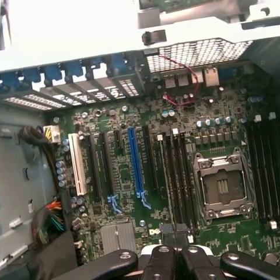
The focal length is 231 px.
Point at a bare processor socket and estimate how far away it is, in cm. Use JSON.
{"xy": [223, 185], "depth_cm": 32.7}
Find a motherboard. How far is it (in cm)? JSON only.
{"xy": [152, 193], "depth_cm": 33.1}
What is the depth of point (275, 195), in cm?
32.6
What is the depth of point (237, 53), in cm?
27.3
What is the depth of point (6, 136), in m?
0.248
